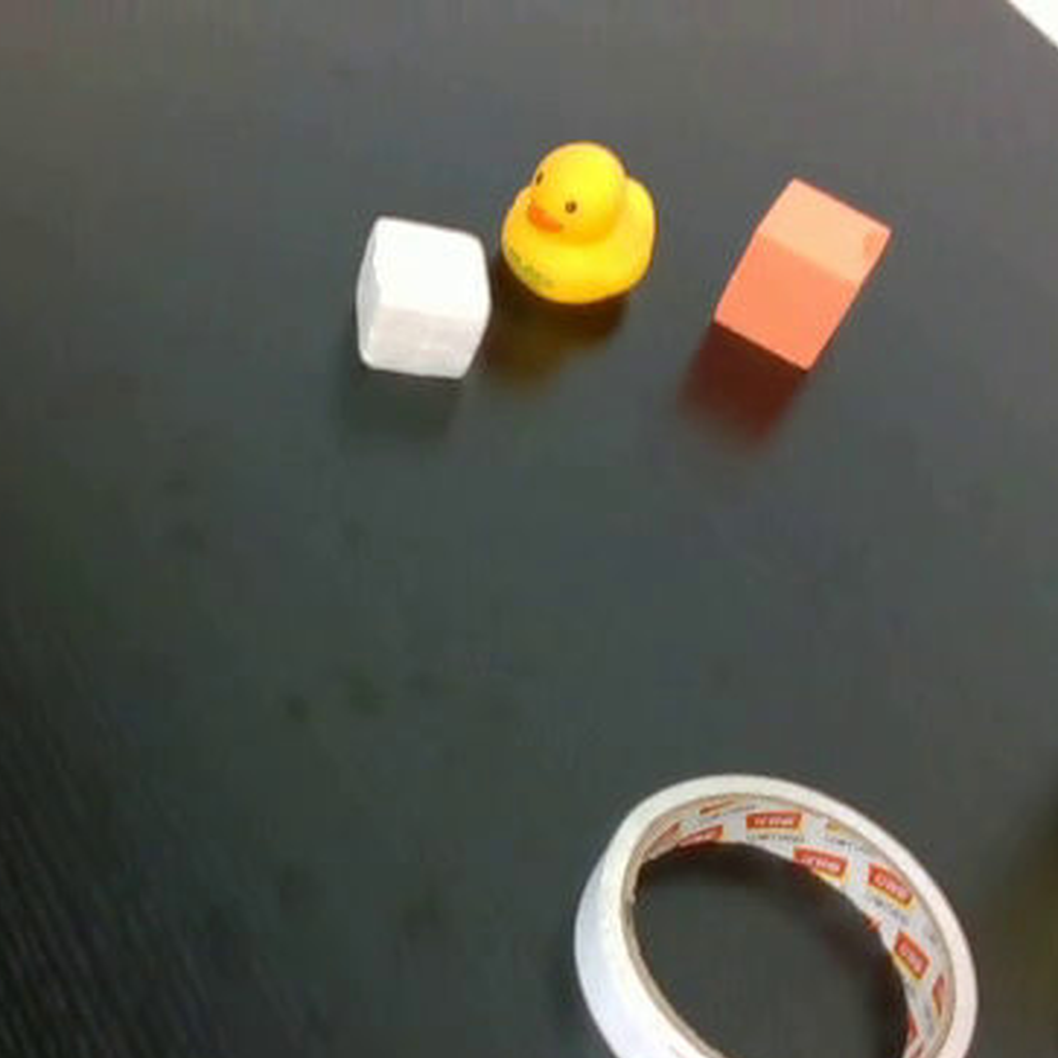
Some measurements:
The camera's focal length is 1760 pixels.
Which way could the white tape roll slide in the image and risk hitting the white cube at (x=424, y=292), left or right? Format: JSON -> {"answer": "left"}
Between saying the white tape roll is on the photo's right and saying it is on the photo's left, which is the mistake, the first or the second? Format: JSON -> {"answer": "the second"}
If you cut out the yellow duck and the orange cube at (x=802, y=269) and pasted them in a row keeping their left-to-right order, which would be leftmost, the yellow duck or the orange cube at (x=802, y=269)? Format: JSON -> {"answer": "the yellow duck"}
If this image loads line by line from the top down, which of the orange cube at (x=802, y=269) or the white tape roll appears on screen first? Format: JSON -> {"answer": "the orange cube"}
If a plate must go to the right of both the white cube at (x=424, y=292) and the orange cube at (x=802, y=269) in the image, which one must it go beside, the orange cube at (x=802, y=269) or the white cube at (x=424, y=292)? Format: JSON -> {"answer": "the orange cube"}
